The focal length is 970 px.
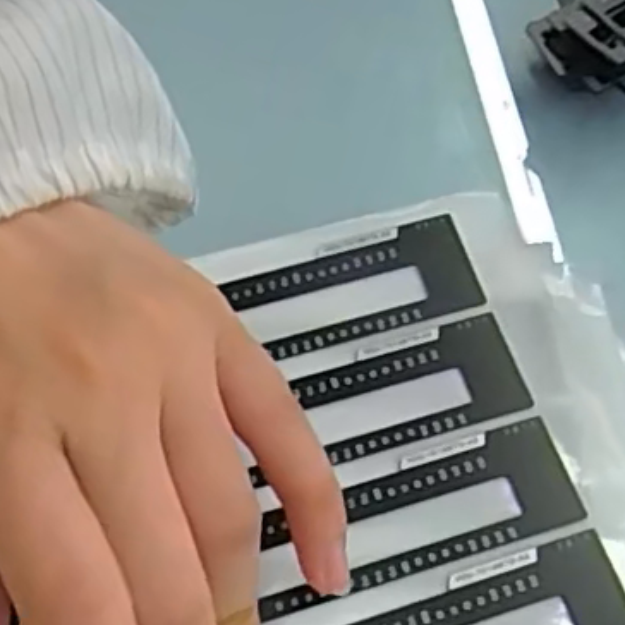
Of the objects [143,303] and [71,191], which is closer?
[143,303]

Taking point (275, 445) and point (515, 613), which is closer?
point (275, 445)

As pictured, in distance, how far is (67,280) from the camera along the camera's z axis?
202 millimetres

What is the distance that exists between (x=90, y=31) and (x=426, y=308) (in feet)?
0.360

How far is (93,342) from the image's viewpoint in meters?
0.193

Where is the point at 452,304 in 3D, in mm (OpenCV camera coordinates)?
(38, -2, 265)

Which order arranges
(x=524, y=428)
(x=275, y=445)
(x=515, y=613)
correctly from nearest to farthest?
1. (x=275, y=445)
2. (x=515, y=613)
3. (x=524, y=428)

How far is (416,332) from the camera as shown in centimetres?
26.1

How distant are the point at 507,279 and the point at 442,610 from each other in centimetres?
9.5

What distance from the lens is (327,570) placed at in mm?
201

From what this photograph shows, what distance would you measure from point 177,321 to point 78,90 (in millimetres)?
67

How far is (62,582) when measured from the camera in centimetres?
16.1

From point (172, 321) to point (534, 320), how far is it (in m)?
0.110

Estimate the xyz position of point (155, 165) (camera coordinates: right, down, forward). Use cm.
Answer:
(-4.0, -3.7, 25.0)

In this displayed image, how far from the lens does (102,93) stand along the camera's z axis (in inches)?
9.38

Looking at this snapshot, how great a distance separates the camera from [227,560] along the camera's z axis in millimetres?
194

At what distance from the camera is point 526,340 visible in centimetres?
26.3

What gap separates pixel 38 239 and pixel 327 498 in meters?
0.084

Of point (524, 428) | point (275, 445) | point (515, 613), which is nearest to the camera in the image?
point (275, 445)

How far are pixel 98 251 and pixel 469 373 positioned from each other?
0.102 metres

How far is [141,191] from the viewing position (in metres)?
0.245

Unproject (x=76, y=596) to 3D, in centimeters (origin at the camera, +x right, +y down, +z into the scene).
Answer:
(-4.0, 4.8, 16.0)
